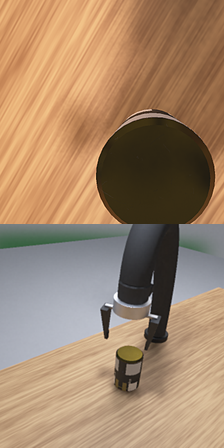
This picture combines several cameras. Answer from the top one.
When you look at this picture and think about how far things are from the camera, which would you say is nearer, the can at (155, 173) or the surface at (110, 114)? the can at (155, 173)
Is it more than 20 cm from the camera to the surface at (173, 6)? yep
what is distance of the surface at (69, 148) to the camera ~26.9 cm
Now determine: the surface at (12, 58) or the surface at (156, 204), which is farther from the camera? the surface at (12, 58)
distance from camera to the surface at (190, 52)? ~24.5 cm
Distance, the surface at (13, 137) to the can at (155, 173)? ~18.4 cm
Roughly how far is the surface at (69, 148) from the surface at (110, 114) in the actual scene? ~5.7 cm
